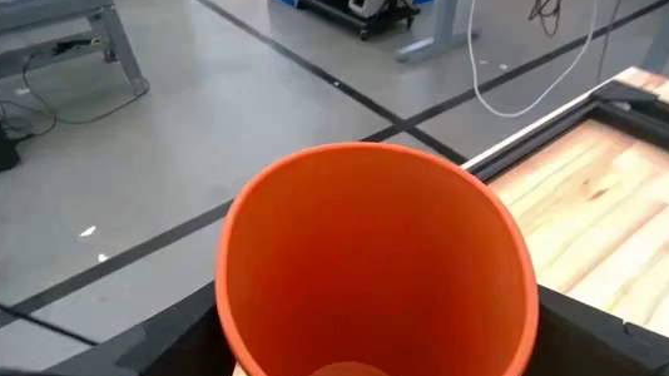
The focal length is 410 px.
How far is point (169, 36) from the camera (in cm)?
281.9
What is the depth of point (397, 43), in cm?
267.0
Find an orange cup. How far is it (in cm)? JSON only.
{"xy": [375, 281], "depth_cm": 14.9}
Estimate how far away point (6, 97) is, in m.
2.252
